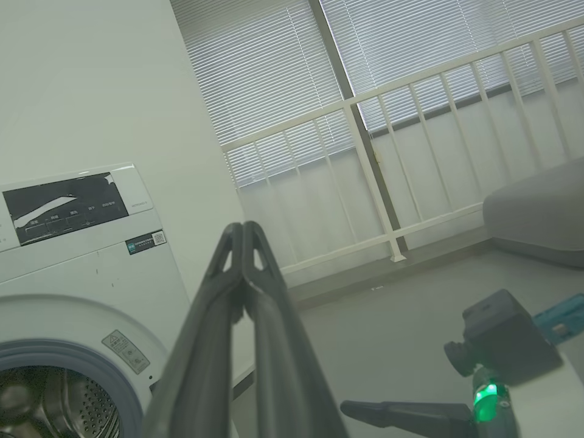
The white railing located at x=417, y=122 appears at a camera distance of 1.63 meters.
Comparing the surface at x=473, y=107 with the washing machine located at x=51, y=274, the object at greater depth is the surface at x=473, y=107.
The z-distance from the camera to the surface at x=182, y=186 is 1.12 meters.
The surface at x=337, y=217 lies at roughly 1.73 meters from the camera.
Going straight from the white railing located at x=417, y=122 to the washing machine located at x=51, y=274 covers 1.71 meters.
